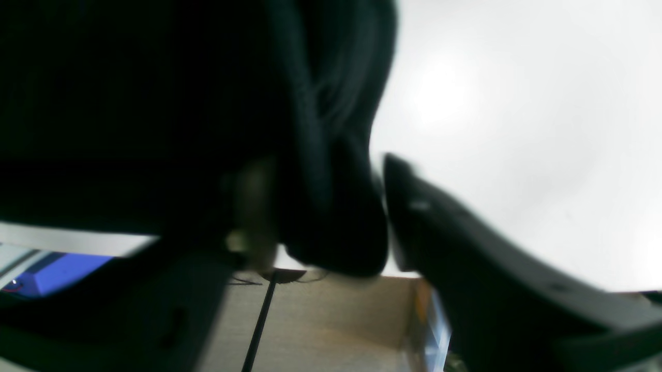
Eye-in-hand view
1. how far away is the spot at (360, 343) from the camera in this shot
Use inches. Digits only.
46.3
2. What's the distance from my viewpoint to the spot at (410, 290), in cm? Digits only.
109.2
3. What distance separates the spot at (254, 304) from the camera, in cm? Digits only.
110.1
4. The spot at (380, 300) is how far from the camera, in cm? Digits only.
110.6
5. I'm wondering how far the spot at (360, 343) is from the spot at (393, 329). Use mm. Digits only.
151
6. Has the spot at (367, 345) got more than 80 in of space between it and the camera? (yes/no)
No
